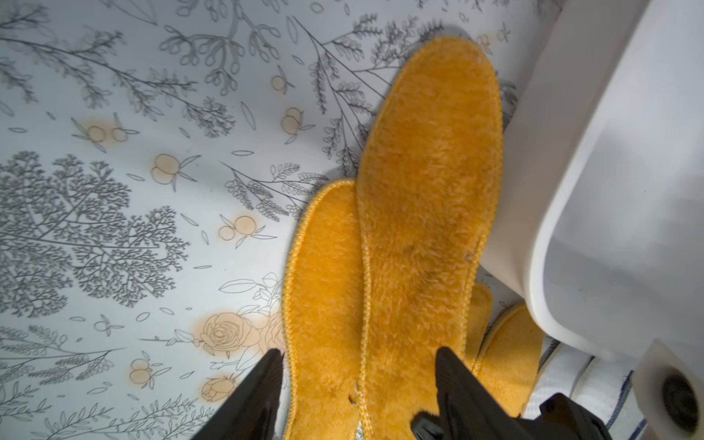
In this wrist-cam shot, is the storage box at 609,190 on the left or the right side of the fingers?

Right.

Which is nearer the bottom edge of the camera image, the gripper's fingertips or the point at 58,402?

The point at 58,402.

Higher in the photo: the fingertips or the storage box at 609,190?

The storage box at 609,190.

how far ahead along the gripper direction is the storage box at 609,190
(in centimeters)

14 cm.

